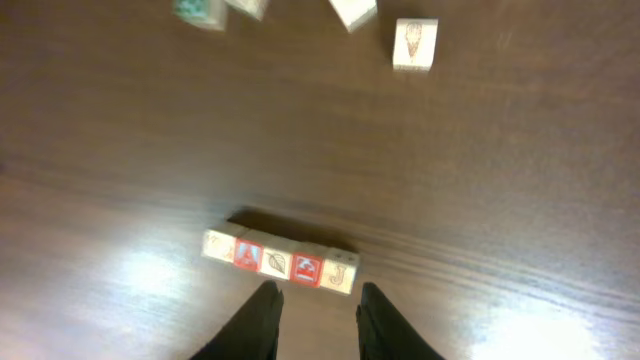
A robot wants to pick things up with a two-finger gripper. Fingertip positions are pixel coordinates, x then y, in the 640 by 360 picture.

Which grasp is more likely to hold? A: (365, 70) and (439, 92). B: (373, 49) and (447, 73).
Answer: B

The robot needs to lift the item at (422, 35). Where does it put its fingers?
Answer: [[381, 48], [446, 49]]

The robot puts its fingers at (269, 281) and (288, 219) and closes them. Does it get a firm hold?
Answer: Yes

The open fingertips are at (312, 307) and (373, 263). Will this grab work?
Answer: No

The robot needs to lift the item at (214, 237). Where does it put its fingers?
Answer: [[272, 282], [290, 220]]

